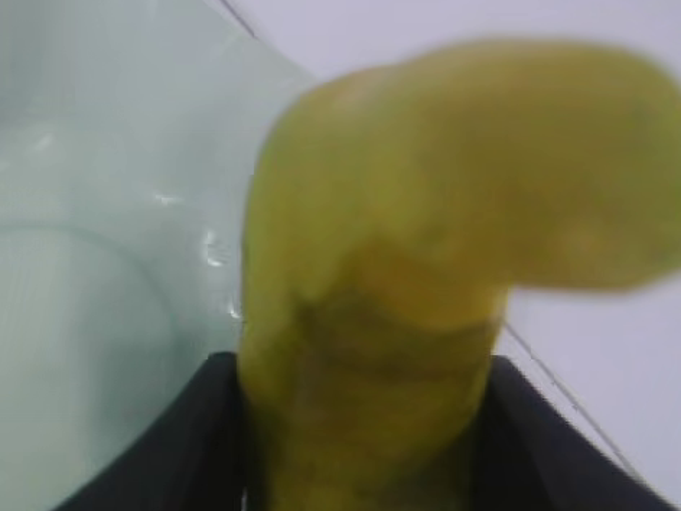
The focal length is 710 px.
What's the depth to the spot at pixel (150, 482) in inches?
3.2 inches
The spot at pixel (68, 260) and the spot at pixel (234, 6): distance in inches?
4.3 inches
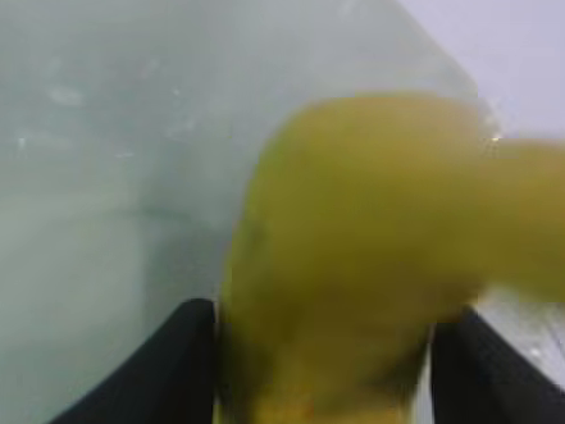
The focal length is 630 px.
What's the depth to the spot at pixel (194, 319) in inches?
4.3 inches
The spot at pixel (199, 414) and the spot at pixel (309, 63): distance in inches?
4.7 inches
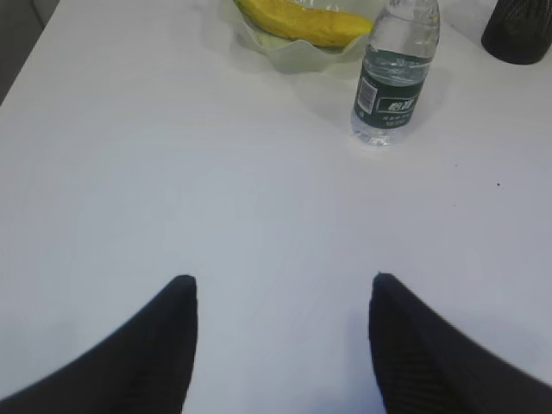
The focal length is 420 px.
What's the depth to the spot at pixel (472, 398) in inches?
2.6 inches
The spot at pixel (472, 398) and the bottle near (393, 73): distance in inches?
13.6 inches
